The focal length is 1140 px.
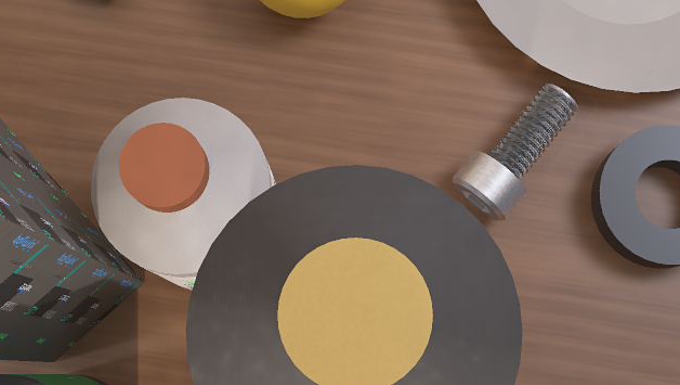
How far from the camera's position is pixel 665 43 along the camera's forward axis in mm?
538

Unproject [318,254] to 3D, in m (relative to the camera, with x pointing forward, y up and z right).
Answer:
(0.222, -0.012, -0.004)

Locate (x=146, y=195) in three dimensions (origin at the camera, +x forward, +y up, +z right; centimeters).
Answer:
(39.7, -0.1, -6.7)

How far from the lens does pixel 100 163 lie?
1.439 feet

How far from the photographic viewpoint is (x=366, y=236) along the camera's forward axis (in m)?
0.254

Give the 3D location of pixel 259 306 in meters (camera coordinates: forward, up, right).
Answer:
(0.257, -0.026, -0.018)

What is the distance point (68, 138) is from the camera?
544 mm

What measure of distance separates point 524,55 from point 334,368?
1.169ft

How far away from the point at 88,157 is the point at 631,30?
266 mm

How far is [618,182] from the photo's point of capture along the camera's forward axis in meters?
0.519

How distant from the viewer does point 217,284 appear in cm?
28.5

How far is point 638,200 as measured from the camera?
53.7cm

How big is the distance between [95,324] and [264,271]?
285mm

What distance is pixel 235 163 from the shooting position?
428mm

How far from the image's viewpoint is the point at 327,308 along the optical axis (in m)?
0.220
